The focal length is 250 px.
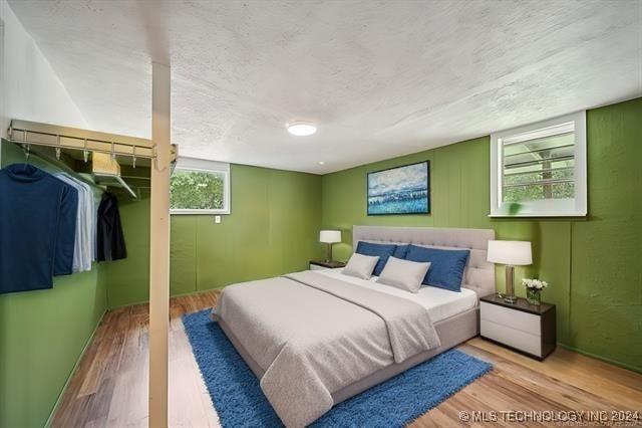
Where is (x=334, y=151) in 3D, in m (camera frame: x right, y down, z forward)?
(0.20, -0.93, 3.76)

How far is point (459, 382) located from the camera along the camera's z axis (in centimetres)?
198

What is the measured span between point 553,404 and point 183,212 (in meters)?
4.72

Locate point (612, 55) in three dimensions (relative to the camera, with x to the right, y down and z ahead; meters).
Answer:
(1.77, -0.96, 1.54)

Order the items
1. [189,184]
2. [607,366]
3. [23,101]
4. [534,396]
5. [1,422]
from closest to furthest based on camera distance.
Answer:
[1,422] < [23,101] < [534,396] < [607,366] < [189,184]

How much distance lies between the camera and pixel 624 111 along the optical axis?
7.10ft

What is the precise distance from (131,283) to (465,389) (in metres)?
4.31

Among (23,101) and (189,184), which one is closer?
(23,101)

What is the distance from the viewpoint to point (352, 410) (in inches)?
67.5

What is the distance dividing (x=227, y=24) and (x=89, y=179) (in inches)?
83.4

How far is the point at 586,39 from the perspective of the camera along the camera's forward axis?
140 cm

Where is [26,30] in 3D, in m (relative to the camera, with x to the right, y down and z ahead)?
(-1.51, -0.94, 1.30)

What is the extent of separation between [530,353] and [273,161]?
13.5ft

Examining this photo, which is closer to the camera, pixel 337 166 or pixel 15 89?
pixel 15 89

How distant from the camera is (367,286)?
9.83 feet

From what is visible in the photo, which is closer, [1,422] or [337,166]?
[1,422]

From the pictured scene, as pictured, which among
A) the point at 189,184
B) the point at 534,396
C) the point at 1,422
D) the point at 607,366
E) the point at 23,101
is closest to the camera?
the point at 1,422

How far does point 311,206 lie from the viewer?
5.58 metres

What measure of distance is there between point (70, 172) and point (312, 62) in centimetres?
188

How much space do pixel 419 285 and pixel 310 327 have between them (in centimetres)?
154

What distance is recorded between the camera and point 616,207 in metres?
2.20

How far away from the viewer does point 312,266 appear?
4902 millimetres

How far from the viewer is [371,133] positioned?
2955 millimetres
